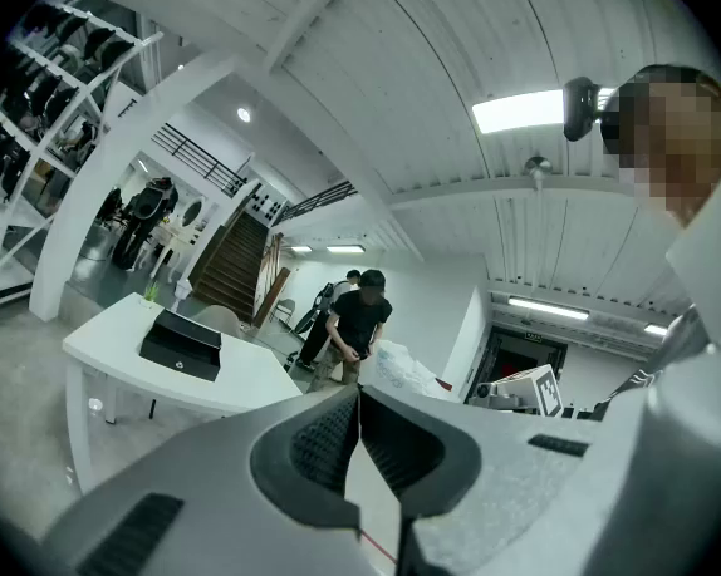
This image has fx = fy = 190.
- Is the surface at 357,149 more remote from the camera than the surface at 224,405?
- yes
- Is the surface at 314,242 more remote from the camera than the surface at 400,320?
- yes
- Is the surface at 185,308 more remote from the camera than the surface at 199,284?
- no
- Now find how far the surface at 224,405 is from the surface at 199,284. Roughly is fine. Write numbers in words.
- three hundred thirty-two centimetres
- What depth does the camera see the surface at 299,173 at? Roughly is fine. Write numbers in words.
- five hundred fifty-one centimetres
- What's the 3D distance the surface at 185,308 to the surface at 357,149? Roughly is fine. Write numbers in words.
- two hundred ninety-three centimetres
